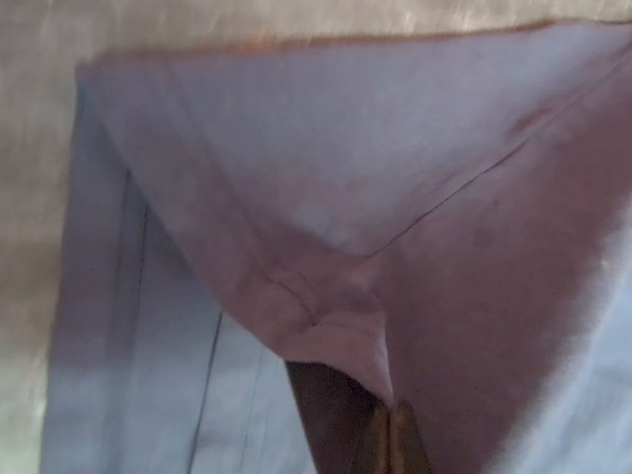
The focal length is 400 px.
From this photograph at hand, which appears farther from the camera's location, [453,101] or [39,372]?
[453,101]

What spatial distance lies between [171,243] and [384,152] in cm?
8.8

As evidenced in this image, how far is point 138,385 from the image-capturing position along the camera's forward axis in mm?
156

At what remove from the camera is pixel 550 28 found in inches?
7.33

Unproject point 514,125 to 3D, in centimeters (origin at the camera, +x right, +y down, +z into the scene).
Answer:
(9.9, -5.2, 18.3)

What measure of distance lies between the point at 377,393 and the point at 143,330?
93 millimetres

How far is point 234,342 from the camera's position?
16.0cm

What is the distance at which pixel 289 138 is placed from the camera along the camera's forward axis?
0.533 ft

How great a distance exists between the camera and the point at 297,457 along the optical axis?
16.6cm

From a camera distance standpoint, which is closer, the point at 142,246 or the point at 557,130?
the point at 142,246

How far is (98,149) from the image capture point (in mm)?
152

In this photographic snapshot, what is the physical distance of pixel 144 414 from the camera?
0.157 meters

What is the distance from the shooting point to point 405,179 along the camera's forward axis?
171mm

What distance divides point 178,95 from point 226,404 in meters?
0.106

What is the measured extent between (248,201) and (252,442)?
8.3 cm

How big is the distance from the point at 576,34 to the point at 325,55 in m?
0.142

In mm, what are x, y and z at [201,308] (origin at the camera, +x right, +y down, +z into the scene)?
(-39, 23, 158)

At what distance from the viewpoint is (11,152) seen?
147 mm

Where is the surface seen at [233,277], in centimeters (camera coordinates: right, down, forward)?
(-2.8, 1.3, 15.8)

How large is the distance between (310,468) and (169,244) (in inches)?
3.77
